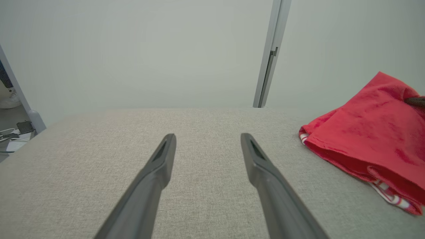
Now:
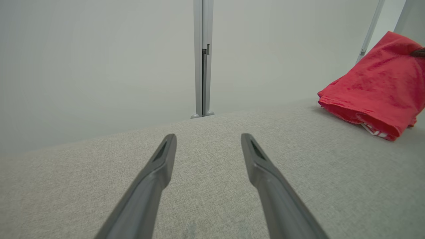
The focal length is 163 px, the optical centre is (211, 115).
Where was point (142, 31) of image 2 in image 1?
[226, 32]
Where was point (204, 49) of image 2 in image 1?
[272, 51]
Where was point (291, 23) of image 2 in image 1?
[366, 32]
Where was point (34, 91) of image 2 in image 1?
[146, 68]
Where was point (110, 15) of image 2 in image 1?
[206, 18]
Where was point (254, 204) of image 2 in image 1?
[299, 160]
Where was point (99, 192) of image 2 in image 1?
[200, 132]
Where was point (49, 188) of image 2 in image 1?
[171, 125]
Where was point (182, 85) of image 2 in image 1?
[247, 79]
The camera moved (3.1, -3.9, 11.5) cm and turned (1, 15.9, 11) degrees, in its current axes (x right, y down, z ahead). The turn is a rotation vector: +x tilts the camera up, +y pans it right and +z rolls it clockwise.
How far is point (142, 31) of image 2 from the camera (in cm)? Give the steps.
Match in image 1: (226, 32)
Lens distortion: small
Corrected for the turn = (226, 32) rotated by (-1, -15.9, -11) degrees = (164, 36)
Disparity in x = 164 - 142 = 22 px
Pixels from centre = 164 - 211 = -47 px
Depth = (focal length * move right - pixels from centre * move ahead) / disparity = (163 * 3.1 - (-47) * 11.5) / 22 = (505.3 - (-540.5)) / 22 = 1045.8 / 22 = 47.5 cm
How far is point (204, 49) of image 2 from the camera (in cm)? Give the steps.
Match in image 1: (272, 51)
Lens distortion: small
Corrected for the turn = (272, 51) rotated by (-1, -15.9, -11) degrees = (212, 52)
Disparity in x = 212 - 204 = 8 px, too small to triangulate
Depth ≈ 58.9 cm
